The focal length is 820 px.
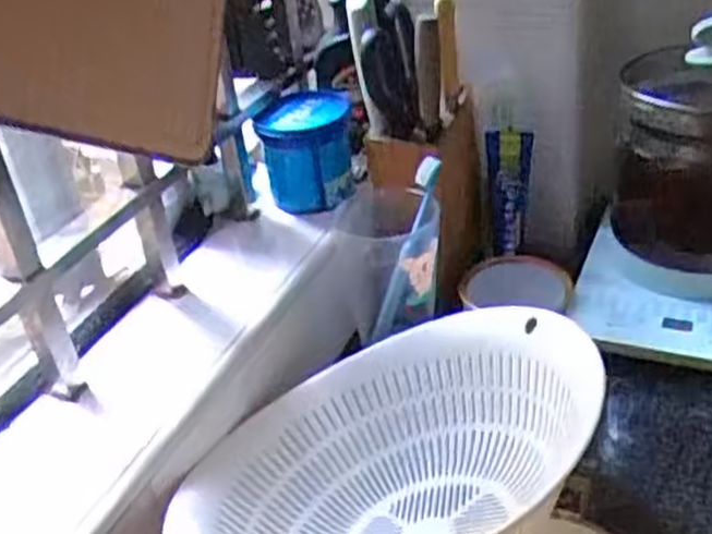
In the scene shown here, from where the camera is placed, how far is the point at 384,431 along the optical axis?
613 mm

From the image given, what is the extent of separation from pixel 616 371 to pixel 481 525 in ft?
0.682

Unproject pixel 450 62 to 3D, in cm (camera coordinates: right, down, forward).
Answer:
(7.7, -16.7, 67.1)

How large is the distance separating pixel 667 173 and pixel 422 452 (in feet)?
1.084

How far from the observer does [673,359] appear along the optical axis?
2.213 feet

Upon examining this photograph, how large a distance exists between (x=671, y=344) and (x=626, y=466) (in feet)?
0.418

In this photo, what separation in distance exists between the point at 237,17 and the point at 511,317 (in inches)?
14.74

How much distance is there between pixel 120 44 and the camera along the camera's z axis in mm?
625

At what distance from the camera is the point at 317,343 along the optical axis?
2.273ft

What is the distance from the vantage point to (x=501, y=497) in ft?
1.827

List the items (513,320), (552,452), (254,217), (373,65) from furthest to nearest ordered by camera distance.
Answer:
1. (254,217)
2. (373,65)
3. (513,320)
4. (552,452)

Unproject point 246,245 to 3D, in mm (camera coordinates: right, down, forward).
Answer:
(-100, -19, 749)

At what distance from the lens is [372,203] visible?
2.367 feet

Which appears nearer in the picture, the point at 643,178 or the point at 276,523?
the point at 276,523

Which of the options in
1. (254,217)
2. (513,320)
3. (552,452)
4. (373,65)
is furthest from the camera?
(254,217)

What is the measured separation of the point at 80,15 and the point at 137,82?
64 millimetres

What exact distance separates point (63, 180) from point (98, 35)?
11.7cm

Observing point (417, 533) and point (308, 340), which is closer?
point (417, 533)

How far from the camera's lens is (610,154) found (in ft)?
2.635

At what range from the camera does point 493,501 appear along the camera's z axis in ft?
1.819

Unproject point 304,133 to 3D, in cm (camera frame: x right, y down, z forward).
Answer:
(-4.4, -11.5, 70.4)

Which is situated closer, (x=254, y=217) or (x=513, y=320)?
(x=513, y=320)

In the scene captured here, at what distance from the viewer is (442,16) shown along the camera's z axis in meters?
0.616
